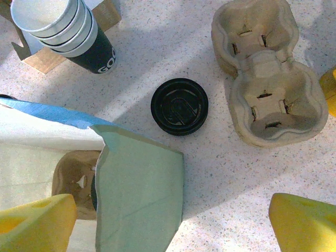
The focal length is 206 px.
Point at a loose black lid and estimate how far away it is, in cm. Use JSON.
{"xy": [179, 106], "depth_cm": 33.7}
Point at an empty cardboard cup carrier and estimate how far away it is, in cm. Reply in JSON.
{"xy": [268, 74], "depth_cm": 26.6}
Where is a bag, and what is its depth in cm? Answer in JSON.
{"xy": [139, 195], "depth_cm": 13.6}
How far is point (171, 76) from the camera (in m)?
0.378
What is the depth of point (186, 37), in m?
0.387
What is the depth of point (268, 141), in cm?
24.7
